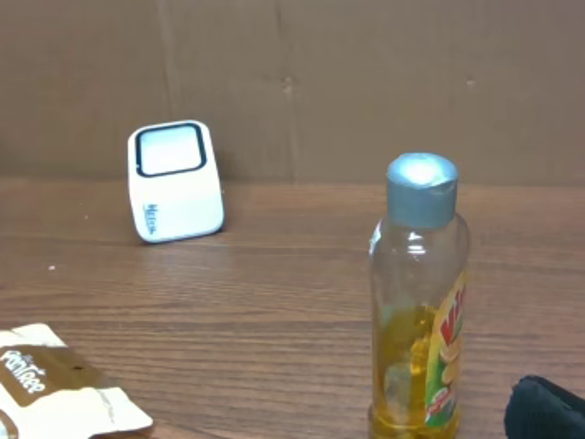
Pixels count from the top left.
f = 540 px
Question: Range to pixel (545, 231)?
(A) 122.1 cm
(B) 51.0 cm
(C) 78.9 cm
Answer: (B) 51.0 cm

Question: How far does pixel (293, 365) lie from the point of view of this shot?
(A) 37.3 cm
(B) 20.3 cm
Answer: (A) 37.3 cm

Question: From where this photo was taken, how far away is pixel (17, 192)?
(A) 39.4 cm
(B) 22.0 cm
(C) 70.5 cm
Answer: (C) 70.5 cm

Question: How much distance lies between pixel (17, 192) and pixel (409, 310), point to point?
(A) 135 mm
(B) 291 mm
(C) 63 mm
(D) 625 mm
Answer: (D) 625 mm

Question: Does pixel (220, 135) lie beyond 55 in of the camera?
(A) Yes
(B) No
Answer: (B) No

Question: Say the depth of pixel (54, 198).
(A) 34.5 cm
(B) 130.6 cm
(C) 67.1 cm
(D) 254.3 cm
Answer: (C) 67.1 cm

